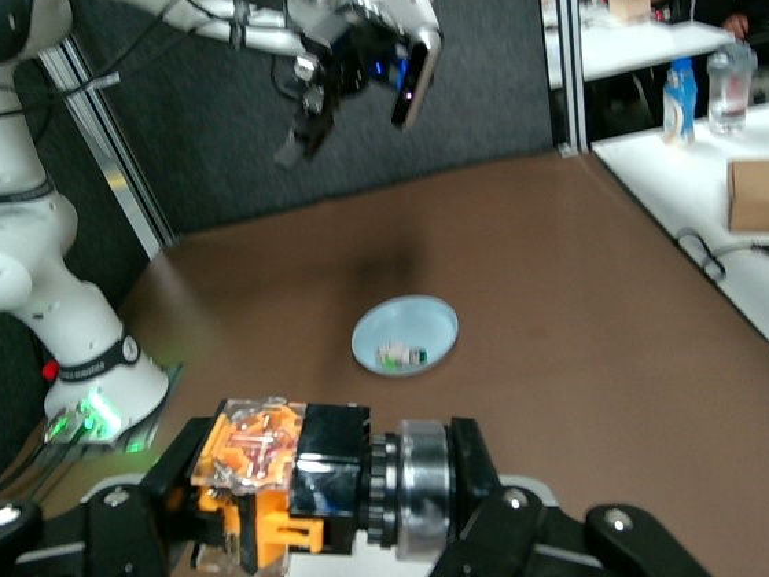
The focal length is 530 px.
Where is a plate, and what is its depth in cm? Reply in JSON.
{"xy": [405, 335], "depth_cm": 90.5}
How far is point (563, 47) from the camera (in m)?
1.260
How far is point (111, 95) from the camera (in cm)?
139.7
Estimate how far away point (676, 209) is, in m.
1.038
